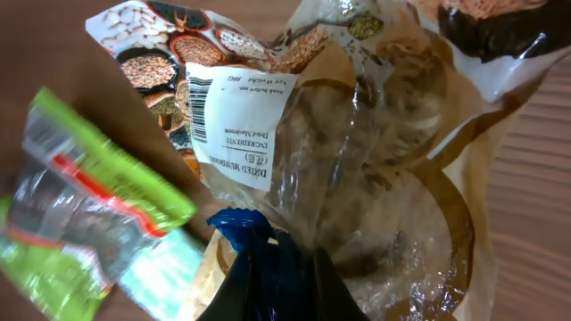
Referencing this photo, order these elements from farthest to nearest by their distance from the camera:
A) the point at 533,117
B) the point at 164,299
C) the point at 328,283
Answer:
1. the point at 164,299
2. the point at 533,117
3. the point at 328,283

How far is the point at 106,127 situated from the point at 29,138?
0.175 ft

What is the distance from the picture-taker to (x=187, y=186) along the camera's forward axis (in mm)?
244

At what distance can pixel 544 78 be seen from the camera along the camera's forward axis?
185mm

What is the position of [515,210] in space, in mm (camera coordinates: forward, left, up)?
(203, -165, -37)

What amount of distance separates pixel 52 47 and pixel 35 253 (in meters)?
0.17

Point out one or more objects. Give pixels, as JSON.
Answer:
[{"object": "see-through mushroom bag", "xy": [384, 169]}, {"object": "blue packet", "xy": [254, 254]}, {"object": "barcode label", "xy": [234, 112]}]

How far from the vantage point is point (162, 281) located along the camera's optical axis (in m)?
0.23

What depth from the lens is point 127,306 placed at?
0.919ft

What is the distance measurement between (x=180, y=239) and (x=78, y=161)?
92 millimetres

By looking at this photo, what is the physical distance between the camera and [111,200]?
0.665ft

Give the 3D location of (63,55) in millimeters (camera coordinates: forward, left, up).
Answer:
(243, 186, 88)

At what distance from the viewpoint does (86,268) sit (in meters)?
0.23

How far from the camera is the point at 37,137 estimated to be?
0.672ft

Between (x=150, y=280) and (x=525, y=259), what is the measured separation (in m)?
0.28

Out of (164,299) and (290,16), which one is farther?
(164,299)

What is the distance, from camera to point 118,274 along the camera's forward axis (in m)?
0.23

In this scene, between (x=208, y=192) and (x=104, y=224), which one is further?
(x=208, y=192)
